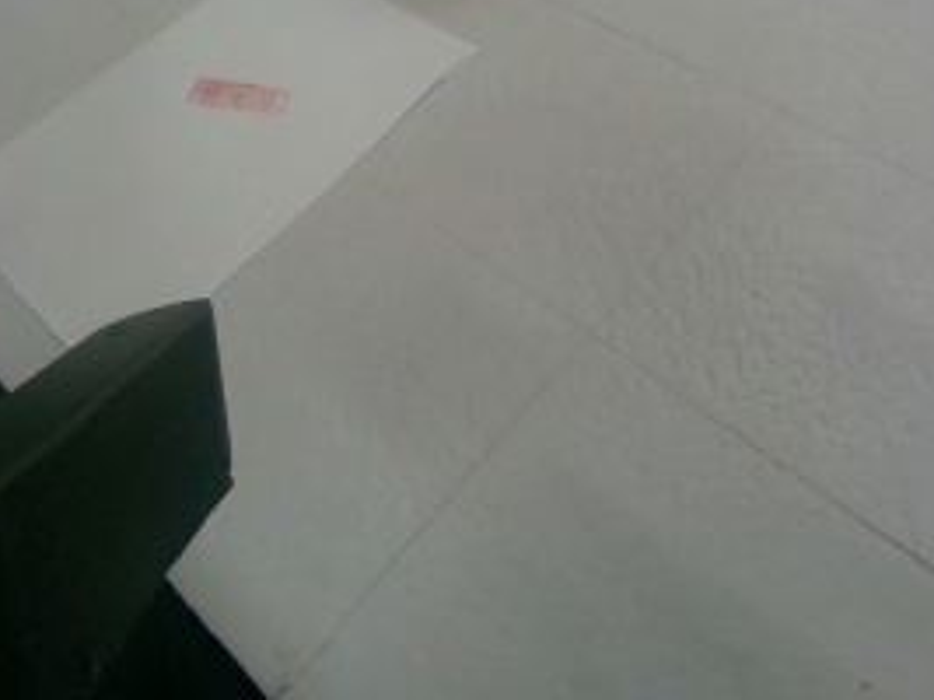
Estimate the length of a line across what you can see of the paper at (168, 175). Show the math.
Actual size ≈ 14.6 cm
Opposite edges: (16, 286), (393, 12)
Apparent size = sqrt((393 - 16)^2 + (286 - 12)^2) = 466 px
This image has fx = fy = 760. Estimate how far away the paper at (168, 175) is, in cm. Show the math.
Depth = focal length * actual size / apparent size = 760 * 14.6 / 466 = 23.8 cm
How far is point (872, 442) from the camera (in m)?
0.172
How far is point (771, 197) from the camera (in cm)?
20.9
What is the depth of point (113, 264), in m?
0.221
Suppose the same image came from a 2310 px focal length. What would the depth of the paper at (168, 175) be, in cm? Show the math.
Depth = focal length * actual size / apparent size = 2310 * 14.6 / 466 = 72.4 cm
